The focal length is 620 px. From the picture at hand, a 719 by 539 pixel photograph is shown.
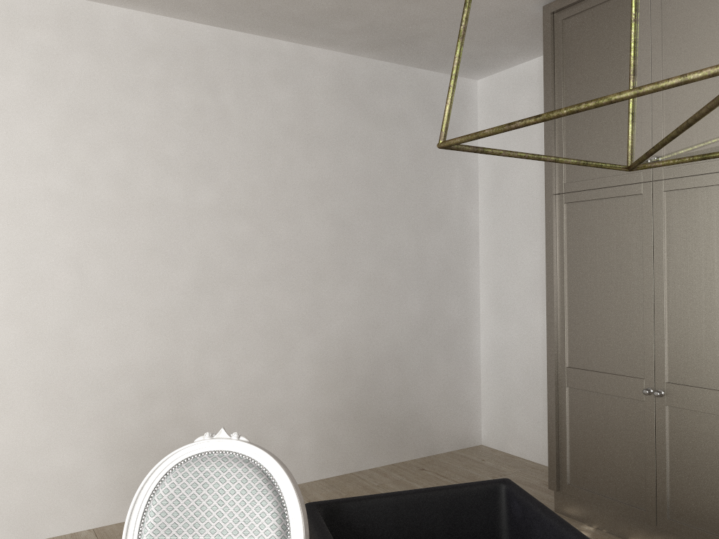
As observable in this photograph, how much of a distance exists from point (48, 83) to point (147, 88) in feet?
1.37

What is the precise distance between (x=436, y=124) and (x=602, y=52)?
52.1 inches

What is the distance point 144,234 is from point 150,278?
21cm

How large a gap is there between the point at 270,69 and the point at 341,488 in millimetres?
2237

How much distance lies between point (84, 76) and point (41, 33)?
24cm

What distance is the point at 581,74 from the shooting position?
9.08 ft

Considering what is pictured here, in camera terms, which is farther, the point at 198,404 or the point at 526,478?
the point at 526,478

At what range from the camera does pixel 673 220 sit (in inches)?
95.1

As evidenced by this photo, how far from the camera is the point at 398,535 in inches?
60.3

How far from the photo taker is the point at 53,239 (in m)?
2.72

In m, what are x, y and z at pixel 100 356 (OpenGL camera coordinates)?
(-1.17, -0.39, -2.82)

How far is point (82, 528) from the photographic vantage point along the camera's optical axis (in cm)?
277

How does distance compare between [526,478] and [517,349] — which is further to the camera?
[517,349]

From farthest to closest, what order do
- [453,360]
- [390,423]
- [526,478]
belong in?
[453,360] > [390,423] > [526,478]

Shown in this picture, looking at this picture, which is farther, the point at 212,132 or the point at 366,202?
the point at 366,202

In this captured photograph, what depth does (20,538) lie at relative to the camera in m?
2.64

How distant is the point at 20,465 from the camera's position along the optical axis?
2.64m

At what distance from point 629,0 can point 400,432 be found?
253 centimetres

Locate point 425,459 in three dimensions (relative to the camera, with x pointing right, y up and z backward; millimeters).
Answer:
(400, -1146, -3756)

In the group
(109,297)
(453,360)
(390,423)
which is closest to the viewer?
(109,297)

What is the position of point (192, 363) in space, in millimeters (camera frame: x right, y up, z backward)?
(-818, -458, -3041)

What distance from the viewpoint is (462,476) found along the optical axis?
344 centimetres

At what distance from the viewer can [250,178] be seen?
126 inches
